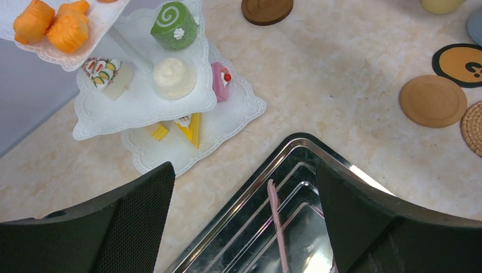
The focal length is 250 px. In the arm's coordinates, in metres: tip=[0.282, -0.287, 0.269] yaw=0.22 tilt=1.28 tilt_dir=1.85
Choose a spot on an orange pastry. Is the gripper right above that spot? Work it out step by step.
Orange pastry: at (32, 22)
Where the gripper would land: (278, 212)
Gap right in the image ~ -0.169 m
Gap up in the image ~ 0.121 m
Image right, in the arm's axes = (cos(yaw), sin(yaw)) = (cos(0.22), sin(0.22)) = (0.976, 0.218)
Image up, in the arm's axes = (-sin(yaw), cos(yaw)) = (-0.218, 0.976)
Move = gap right * image right + gap up * image up = -0.169 * (0.976, 0.218) + 0.121 * (-0.218, 0.976) = (-0.191, 0.081) m
New position = tip + move = (0.282, -0.287) + (-0.191, 0.081) = (0.091, -0.206) m
Distance to move = sqrt((-0.191)**2 + 0.081**2) = 0.207 m
Lined up (within 0.02 m)? 0.207 >= 0.02, so no
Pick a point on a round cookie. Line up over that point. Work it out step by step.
Round cookie: at (432, 96)
Where the gripper would land: (278, 212)
Gap right in the image ~ 0.252 m
Gap up in the image ~ 0.167 m
Image right, in the arm's axes = (cos(yaw), sin(yaw)) = (cos(0.22), sin(0.22)) = (0.976, 0.218)
Image up, in the arm's axes = (-sin(yaw), cos(yaw)) = (-0.218, 0.976)
Move = gap right * image right + gap up * image up = 0.252 * (0.976, 0.218) + 0.167 * (-0.218, 0.976) = (0.210, 0.218) m
New position = tip + move = (0.282, -0.287) + (0.210, 0.218) = (0.492, -0.069) m
Distance to move = sqrt(0.210**2 + 0.218**2) = 0.303 m
Lined up already (within 0.02 m)? 0.303 >= 0.02, so no
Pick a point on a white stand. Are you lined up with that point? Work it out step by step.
White stand: at (144, 65)
Where the gripper would land: (278, 212)
Gap right in the image ~ -0.161 m
Gap up in the image ~ 0.179 m
Image right, in the arm's axes = (cos(yaw), sin(yaw)) = (cos(0.22), sin(0.22)) = (0.976, 0.218)
Image up, in the arm's axes = (-sin(yaw), cos(yaw)) = (-0.218, 0.976)
Move = gap right * image right + gap up * image up = -0.161 * (0.976, 0.218) + 0.179 * (-0.218, 0.976) = (-0.196, 0.140) m
New position = tip + move = (0.282, -0.287) + (-0.196, 0.140) = (0.086, -0.147) m
Distance to move = sqrt((-0.196)**2 + 0.140**2) = 0.241 m
Lined up (within 0.02 m)? 0.241 >= 0.02, so no
